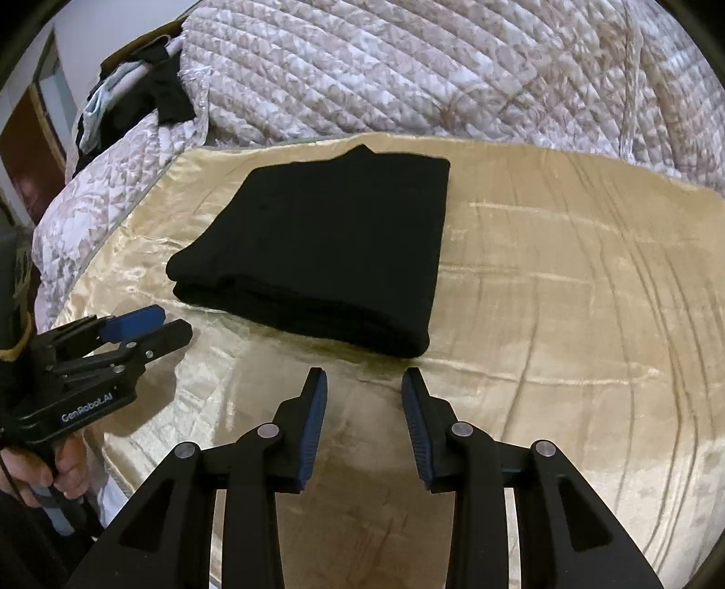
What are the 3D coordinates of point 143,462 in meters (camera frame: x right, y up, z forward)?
(-0.143, -0.108, 0.117)

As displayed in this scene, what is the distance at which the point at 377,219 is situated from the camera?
0.552ft

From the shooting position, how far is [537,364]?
0.11m

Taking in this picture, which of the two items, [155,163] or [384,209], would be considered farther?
[155,163]

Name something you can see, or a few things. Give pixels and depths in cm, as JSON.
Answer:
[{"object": "gold bedspread", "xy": [571, 319], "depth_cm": 12.1}]

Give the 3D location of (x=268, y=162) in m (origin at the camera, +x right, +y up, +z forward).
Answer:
(-0.136, 0.192, 0.362)

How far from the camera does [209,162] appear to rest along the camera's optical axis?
0.40 meters

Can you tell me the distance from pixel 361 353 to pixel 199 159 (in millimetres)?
474

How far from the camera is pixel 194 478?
0.05 meters

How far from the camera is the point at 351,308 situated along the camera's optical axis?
0.408 feet

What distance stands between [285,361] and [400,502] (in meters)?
0.09

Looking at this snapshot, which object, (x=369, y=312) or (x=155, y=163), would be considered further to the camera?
(x=155, y=163)

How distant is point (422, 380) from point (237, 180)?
36.2 cm

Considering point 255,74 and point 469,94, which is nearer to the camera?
point 469,94

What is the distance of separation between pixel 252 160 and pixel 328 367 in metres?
0.38

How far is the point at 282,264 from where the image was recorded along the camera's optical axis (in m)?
0.15

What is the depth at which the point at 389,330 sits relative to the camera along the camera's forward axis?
120mm

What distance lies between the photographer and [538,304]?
13.3 cm
